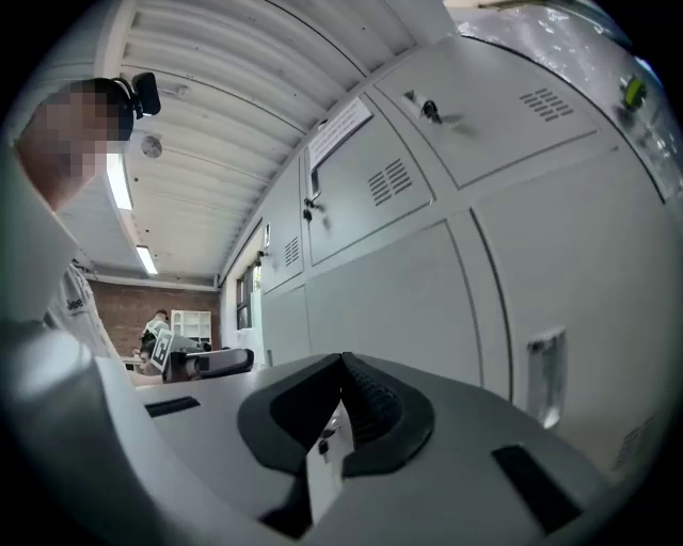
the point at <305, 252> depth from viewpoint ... 0.370 m.
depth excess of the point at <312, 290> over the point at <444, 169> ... 0.160 m.
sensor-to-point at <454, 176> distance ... 0.165 m.
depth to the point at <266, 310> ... 0.492 m.
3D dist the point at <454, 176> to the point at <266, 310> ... 0.569 m.
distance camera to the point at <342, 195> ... 0.307 m.
